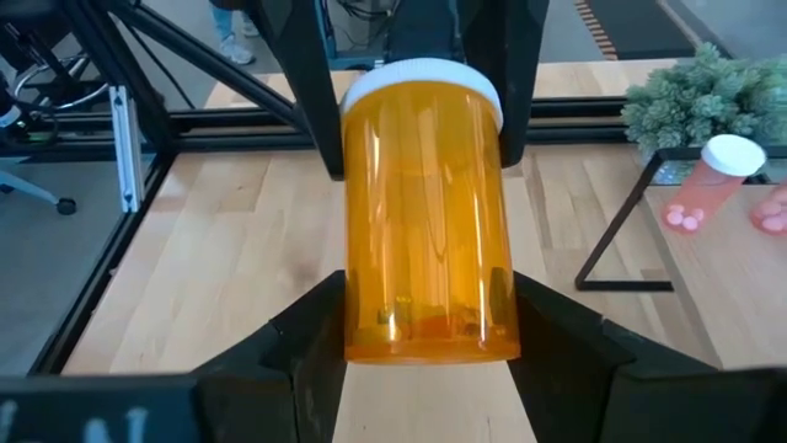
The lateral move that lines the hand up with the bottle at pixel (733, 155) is 17.3 cm right.
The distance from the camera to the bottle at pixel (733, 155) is 21.2 cm.
